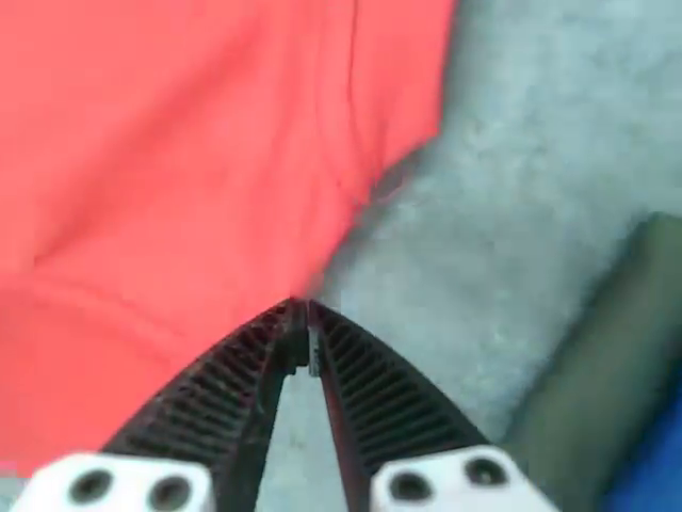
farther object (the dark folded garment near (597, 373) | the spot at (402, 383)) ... the dark folded garment near (597, 373)
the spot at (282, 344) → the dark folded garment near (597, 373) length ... 0.09 m
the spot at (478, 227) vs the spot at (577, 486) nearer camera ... the spot at (478, 227)
